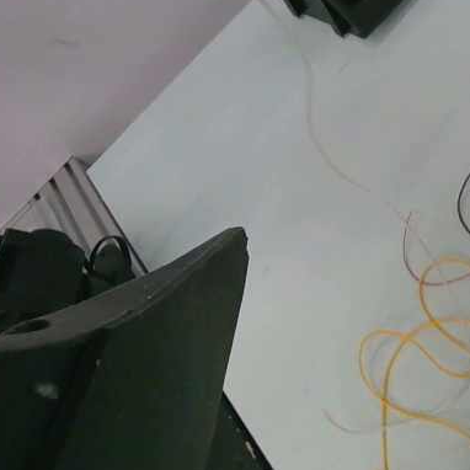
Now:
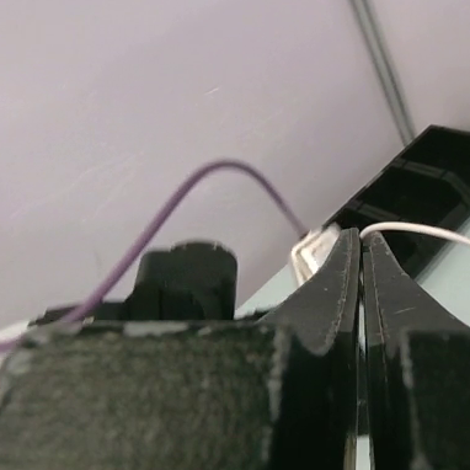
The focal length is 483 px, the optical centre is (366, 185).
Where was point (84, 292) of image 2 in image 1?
out of view
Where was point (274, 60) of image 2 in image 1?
out of view
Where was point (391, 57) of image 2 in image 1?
out of view
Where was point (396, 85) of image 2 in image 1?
out of view
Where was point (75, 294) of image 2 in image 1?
out of view
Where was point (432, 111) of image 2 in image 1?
out of view
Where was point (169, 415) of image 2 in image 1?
on the gripper
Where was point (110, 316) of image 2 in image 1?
on the gripper
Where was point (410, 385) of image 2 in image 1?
on the gripper
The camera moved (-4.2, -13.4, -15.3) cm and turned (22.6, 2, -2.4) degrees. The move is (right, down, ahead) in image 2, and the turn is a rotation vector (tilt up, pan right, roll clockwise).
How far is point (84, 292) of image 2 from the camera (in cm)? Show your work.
Same point in image 1: out of view, so can't triangulate
Depth ~ 72.0 cm
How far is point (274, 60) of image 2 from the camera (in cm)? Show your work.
Same point in image 1: out of view, so can't triangulate
Depth ~ 82.8 cm
